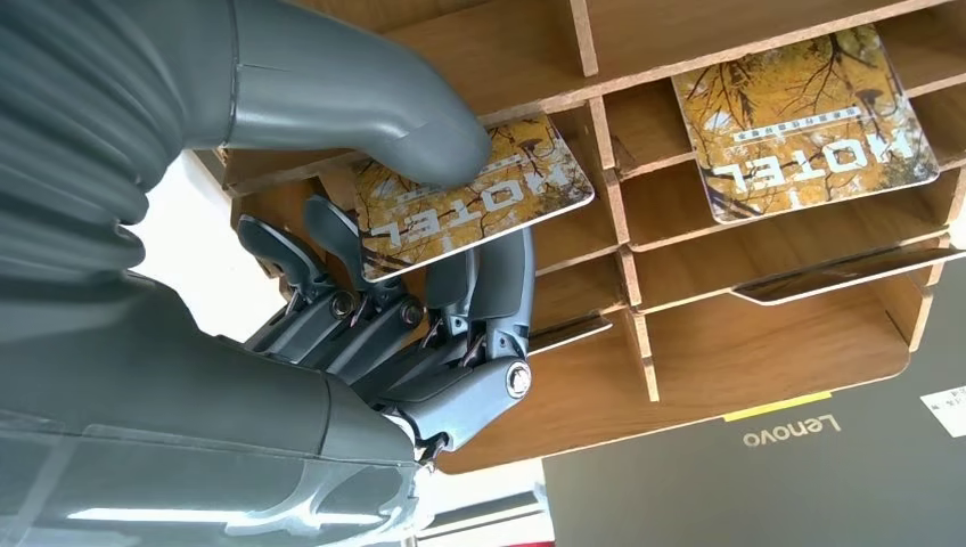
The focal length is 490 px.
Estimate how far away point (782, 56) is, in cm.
13.0
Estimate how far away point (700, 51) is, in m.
0.110
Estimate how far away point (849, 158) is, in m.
0.124
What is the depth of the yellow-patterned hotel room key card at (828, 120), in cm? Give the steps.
Real size: about 5.5 cm
Edges: (696, 155), (909, 100)
Size in pixels = sqrt((909 - 696)^2 + (155 - 100)^2) = 220 px
Distance from the camera = focal length * real size / size in pixels = 490 * 5.5 / 220 = 12.2 cm
